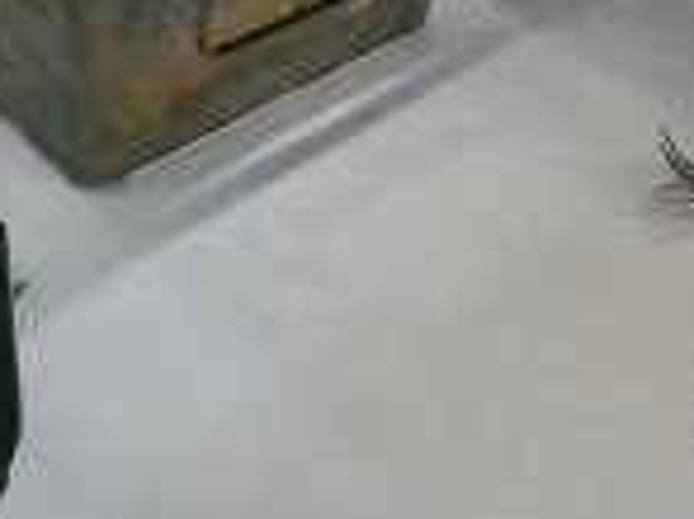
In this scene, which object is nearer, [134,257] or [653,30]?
[134,257]

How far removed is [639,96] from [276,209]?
146mm

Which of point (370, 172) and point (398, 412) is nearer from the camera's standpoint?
point (398, 412)

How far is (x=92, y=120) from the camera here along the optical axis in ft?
0.832

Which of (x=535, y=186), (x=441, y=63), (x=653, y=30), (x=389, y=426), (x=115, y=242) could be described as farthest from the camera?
(x=653, y=30)

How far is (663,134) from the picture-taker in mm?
342

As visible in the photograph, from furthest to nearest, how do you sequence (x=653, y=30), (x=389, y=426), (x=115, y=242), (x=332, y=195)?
1. (x=653, y=30)
2. (x=332, y=195)
3. (x=115, y=242)
4. (x=389, y=426)

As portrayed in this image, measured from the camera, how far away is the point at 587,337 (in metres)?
0.272

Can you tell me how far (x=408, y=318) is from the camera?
0.865 ft

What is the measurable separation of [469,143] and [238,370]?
117 mm

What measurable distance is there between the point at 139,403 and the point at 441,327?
0.262 feet

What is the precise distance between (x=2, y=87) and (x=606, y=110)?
0.194m

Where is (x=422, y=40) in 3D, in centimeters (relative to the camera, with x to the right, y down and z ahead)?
(2.6, -7.6, 35.2)

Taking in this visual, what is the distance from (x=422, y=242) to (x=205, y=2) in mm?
87

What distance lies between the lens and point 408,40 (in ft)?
1.150

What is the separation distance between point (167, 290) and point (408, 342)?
0.061 meters

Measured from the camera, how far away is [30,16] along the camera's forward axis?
0.245 metres

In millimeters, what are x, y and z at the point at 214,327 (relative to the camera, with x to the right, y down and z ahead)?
(-32, 16, 249)

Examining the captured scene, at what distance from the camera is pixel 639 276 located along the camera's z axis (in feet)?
0.958

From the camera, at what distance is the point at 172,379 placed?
0.775ft

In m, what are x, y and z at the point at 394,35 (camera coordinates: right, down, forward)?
(0.016, -0.076, 0.345)

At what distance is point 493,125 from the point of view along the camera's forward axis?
32.6 centimetres

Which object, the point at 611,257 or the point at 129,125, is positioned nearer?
the point at 129,125
